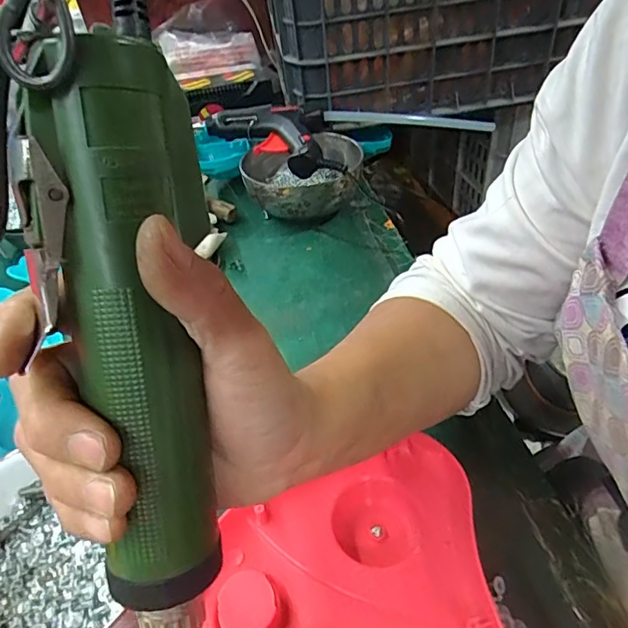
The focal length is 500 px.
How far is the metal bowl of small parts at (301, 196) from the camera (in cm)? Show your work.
Opposite edges: (239, 168), (361, 168)
True size ≈ 15.3 cm
Size in the image = 361 − 239 = 122 px
Depth = focal length × true size ÷ size in the image = 500 × 15.3 ÷ 122 = 62.7 cm
